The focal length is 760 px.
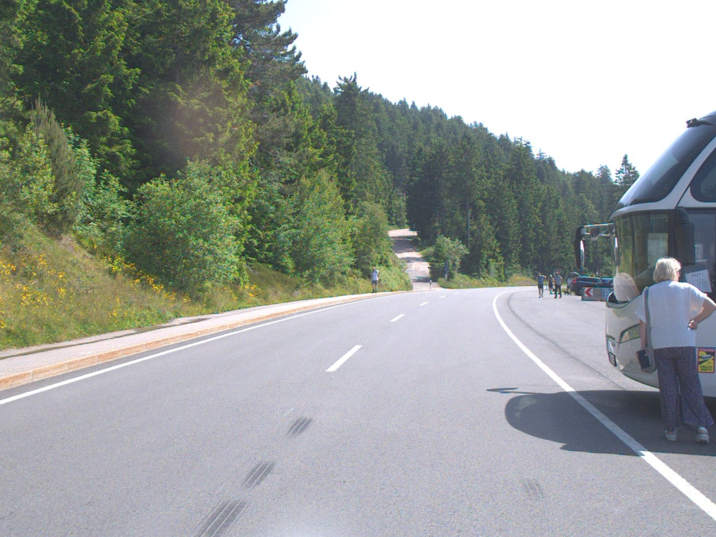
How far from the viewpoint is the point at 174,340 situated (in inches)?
614

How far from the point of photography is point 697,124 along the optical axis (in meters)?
8.89

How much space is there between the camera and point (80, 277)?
20.5 meters

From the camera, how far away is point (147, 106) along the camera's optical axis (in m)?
35.4

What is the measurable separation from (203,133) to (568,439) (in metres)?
28.1

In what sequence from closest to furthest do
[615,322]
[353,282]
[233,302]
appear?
[615,322] → [233,302] → [353,282]

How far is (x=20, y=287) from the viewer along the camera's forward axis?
17.1 metres

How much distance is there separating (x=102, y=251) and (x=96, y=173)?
2.66 m

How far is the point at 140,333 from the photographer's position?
1731 cm

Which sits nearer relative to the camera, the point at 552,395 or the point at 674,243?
the point at 674,243

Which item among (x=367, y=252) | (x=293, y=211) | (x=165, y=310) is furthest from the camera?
(x=367, y=252)

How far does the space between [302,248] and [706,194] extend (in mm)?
40583

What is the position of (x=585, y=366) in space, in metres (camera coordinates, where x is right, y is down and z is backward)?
(3.82, 1.57, -12.87)

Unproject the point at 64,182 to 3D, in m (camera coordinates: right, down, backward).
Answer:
(-8.91, -2.49, -22.71)

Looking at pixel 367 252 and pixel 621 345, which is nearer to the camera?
pixel 621 345

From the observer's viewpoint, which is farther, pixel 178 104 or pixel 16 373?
pixel 178 104

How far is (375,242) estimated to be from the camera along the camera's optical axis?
66012 mm

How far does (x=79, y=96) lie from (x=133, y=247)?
714cm

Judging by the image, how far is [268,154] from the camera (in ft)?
164

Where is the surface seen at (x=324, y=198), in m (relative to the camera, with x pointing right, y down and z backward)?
(-2.11, -4.21, -47.65)

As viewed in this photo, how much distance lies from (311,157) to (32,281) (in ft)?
128

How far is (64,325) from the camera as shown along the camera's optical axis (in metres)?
16.4

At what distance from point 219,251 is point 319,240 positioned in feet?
57.6
